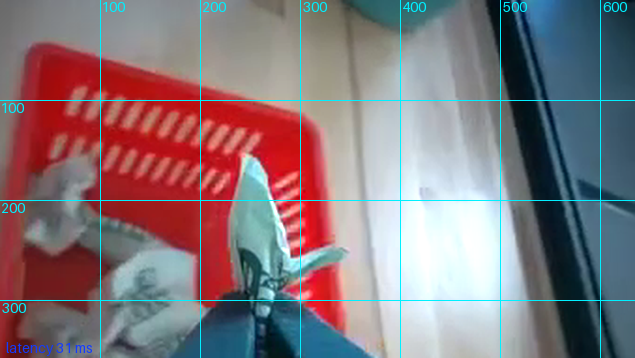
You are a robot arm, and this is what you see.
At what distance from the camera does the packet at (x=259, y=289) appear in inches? 4.1 inches
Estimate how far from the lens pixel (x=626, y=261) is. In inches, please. 87.8 inches
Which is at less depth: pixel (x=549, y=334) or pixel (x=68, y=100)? Pixel (x=68, y=100)
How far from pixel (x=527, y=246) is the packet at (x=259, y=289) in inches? 12.4 inches
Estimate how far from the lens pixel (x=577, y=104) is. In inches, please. 102.6 inches
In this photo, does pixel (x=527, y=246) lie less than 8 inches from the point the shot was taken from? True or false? False
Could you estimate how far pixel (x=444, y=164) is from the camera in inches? 15.0 inches
